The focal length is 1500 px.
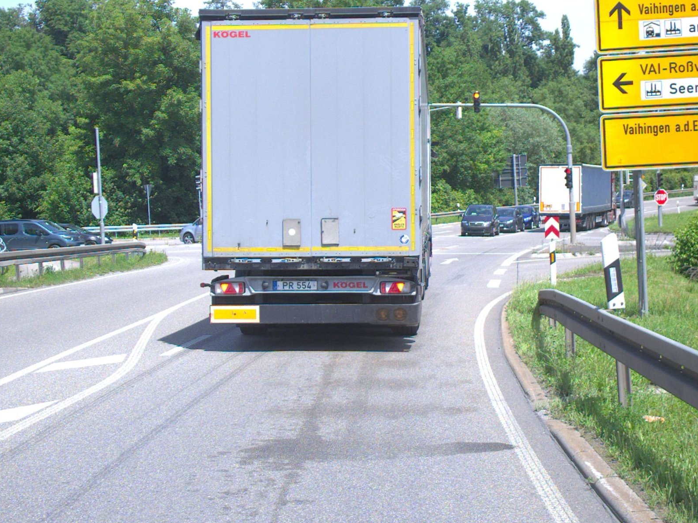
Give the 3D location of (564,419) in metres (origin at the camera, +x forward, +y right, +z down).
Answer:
(11.67, 1.67, 1.22)

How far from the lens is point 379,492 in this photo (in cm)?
859

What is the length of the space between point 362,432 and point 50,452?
226 cm

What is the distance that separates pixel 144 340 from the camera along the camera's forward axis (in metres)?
19.3

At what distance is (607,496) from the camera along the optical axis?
842 centimetres

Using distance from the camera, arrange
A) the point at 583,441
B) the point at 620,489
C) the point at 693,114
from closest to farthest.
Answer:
the point at 620,489 → the point at 583,441 → the point at 693,114

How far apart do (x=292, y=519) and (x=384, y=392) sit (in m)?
5.94

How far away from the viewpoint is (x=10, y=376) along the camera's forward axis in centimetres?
1474

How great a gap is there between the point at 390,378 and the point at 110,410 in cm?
354

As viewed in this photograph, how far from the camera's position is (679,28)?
66.5 feet

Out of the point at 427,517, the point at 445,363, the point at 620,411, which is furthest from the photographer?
the point at 445,363

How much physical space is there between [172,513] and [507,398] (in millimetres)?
5657

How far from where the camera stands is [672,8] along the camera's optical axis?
20256mm

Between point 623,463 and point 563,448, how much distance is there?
1269mm

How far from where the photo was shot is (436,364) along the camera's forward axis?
1644 cm

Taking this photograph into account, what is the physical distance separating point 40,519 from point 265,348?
10.2m

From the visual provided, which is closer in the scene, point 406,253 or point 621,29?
point 406,253

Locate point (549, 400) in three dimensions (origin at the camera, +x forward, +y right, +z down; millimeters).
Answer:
(12845, 1704, 1174)

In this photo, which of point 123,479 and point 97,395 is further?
point 97,395

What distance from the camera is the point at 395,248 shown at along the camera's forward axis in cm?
1690

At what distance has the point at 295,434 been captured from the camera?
10833 millimetres

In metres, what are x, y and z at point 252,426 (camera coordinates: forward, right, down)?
(11.30, -0.73, 1.23)

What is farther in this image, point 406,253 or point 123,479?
point 406,253
